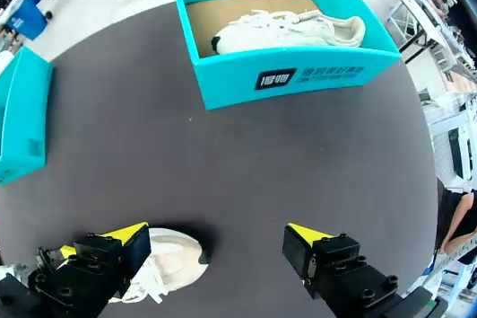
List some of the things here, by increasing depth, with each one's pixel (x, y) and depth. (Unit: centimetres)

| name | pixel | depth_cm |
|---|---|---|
| white shoe | [175, 261] | 22.6 |
| white shoe | [261, 30] | 24.0 |

